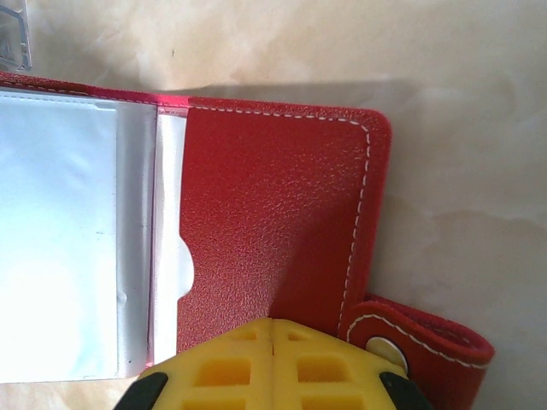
1. What depth would a depth sensor at the camera report for the spot at 509,360 (m)?
0.066
2. What's the camera's distance to the spot at 71,104 (m)?
0.100
3. How far into the scene is the spot at 357,318, counting from the camera (m)?
0.074
4. Under 0.07 m from the camera, the spot at 71,316? True or false?
false
